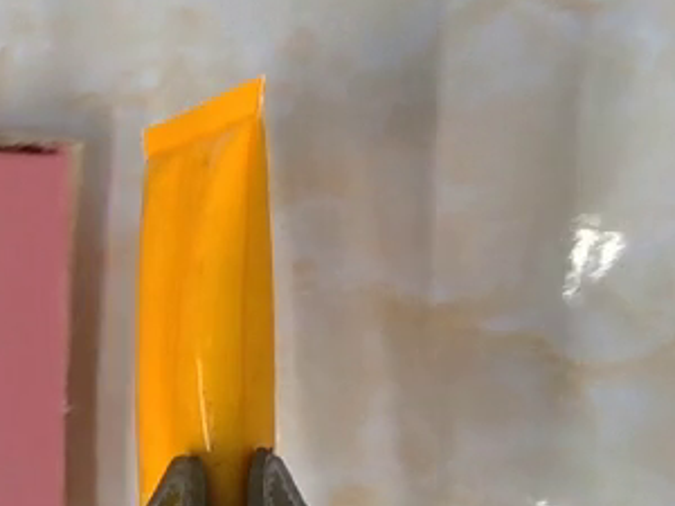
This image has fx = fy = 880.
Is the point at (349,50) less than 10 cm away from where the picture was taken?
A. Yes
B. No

B.

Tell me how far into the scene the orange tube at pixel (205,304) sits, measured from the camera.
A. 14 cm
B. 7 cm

A.

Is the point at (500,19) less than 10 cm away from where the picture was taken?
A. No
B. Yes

A.

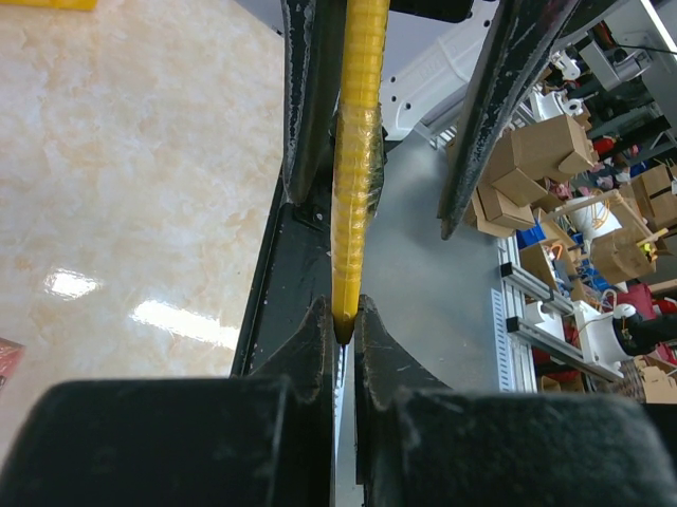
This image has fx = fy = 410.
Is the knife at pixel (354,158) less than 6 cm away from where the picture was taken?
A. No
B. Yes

A.

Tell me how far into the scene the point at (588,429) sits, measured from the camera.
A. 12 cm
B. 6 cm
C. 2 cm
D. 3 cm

D.

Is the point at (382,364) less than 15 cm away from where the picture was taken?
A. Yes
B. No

A.

